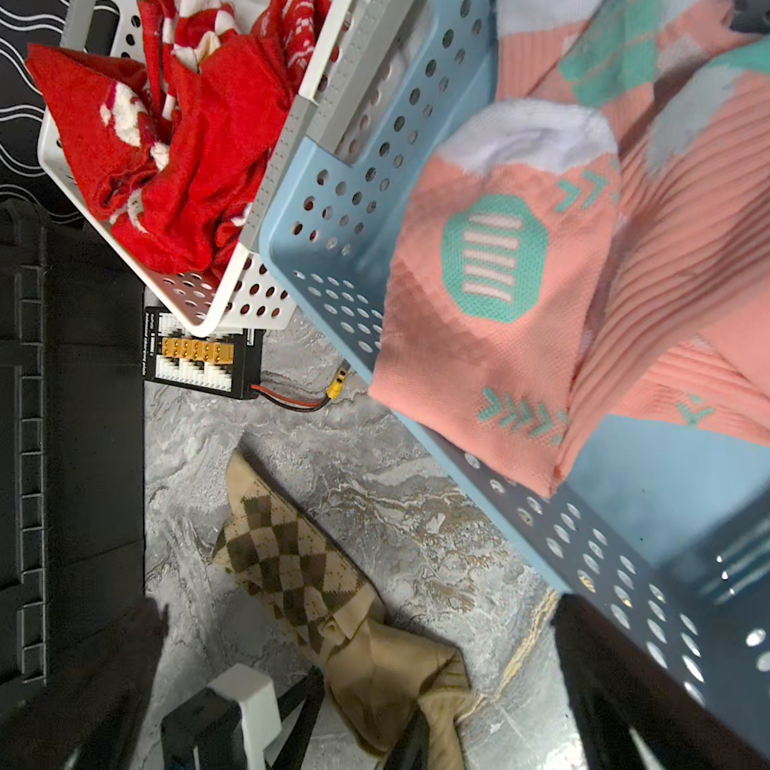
left or right for the argyle sock located at (300, 573)
left

How far must I push the gripper forward so the fingertips line up with the argyle sock located at (300, 573) in centimetres? Round it. Write numbers in words.
sixteen centimetres

